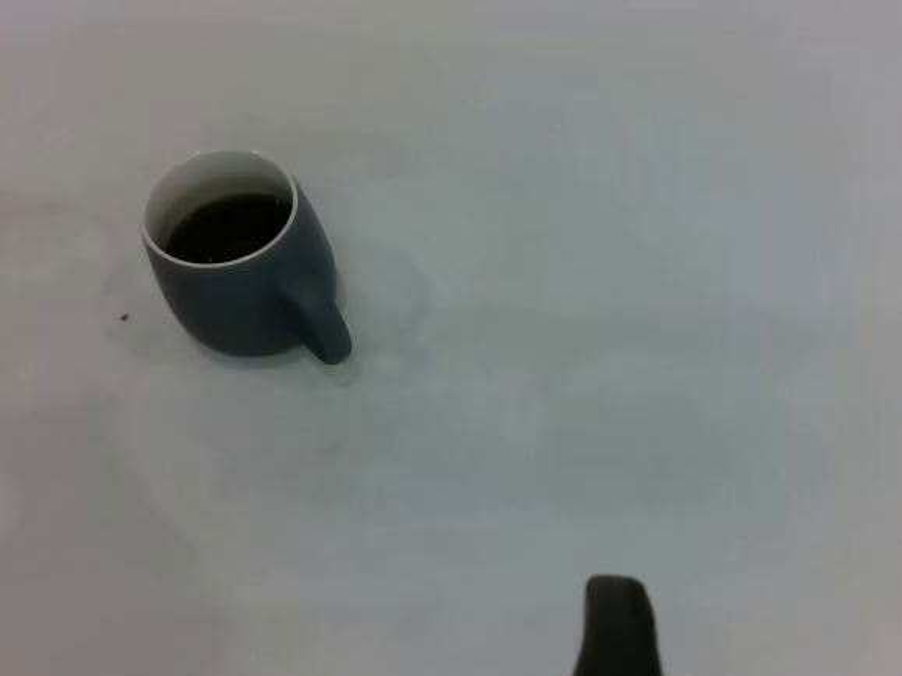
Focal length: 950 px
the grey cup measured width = 94 mm
